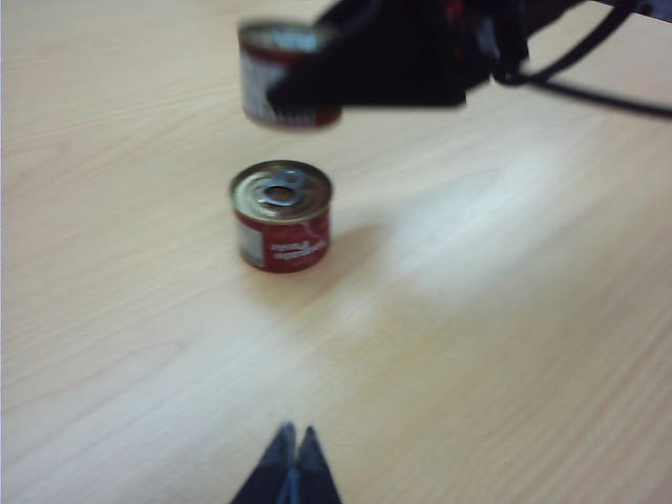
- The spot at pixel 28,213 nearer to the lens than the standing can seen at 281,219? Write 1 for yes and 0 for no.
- 0
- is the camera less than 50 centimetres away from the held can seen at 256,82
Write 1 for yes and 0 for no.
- 1
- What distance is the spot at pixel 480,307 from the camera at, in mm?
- 246 millimetres.
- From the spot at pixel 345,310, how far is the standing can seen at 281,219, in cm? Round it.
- 6 centimetres.
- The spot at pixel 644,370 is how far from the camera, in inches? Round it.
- 9 inches.
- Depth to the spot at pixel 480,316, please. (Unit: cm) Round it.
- 24 centimetres.
